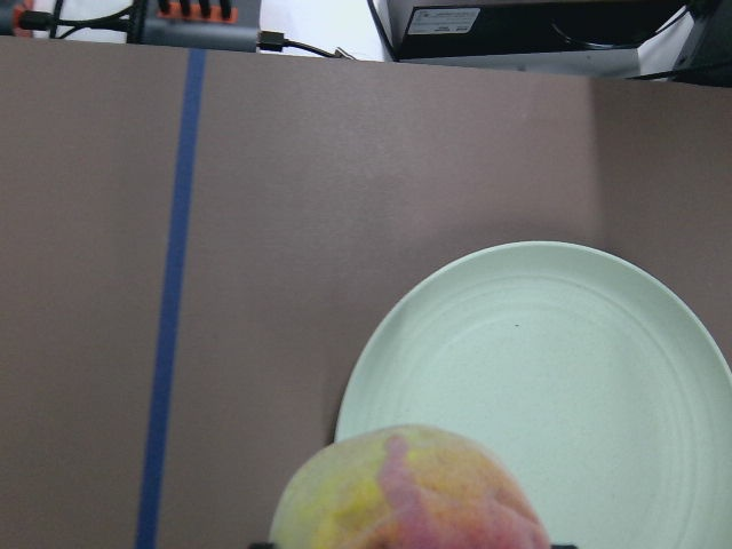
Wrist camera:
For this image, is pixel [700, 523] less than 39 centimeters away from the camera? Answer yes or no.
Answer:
yes
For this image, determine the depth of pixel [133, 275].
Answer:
26.4 centimeters
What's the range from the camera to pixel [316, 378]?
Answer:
26.7 centimeters
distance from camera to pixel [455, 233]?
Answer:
29.4 centimeters
